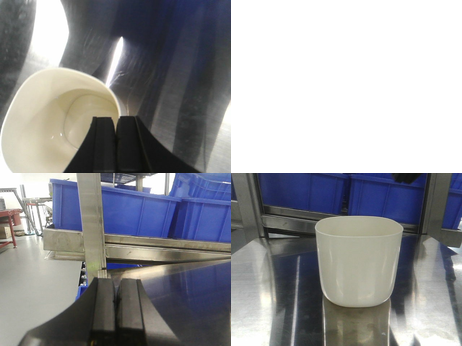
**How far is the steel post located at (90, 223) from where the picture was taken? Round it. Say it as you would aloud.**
Forty-eight centimetres.

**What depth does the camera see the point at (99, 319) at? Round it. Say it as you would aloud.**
Seven centimetres.

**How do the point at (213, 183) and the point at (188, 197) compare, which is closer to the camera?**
The point at (213, 183).

